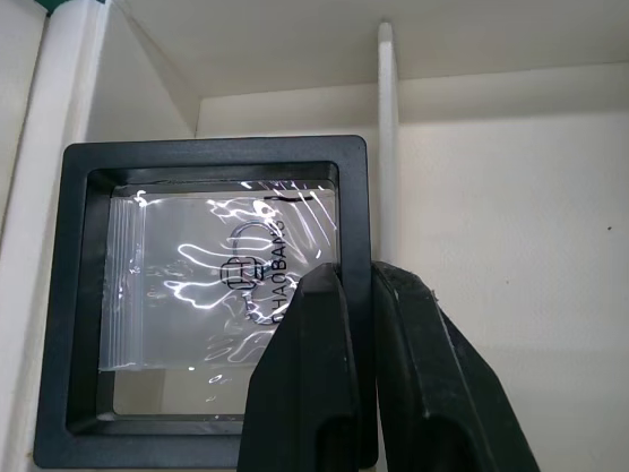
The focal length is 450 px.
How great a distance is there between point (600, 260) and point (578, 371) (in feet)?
0.107

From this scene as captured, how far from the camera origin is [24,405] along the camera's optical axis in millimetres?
102

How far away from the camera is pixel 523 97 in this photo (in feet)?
0.477

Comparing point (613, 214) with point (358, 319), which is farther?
point (613, 214)

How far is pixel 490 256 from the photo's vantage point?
137mm

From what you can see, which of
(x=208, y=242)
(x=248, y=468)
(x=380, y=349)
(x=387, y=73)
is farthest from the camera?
(x=387, y=73)

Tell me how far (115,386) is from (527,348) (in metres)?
0.110

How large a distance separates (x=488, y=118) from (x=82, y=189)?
12.2 centimetres

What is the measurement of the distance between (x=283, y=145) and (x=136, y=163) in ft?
0.106

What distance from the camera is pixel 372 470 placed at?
0.276 ft

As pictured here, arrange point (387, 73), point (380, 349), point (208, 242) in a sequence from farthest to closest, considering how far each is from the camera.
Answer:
point (387, 73) → point (208, 242) → point (380, 349)

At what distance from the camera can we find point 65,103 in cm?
12.6

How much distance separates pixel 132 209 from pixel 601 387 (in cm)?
13.1

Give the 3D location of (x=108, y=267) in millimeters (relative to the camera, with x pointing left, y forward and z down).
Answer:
(47, 102, 7)

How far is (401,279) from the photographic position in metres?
0.086

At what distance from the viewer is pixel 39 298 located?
110 mm

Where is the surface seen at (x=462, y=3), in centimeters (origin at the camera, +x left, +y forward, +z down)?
(-4.0, 11.9, -6.2)

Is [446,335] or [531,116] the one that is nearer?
[446,335]

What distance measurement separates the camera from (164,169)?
0.097 metres

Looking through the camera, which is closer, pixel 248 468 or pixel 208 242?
pixel 248 468

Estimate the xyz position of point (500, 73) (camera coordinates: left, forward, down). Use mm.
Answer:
(-61, 147, -54)

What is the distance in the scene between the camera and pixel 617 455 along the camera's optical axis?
0.118 m

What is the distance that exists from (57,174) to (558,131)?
5.88 inches
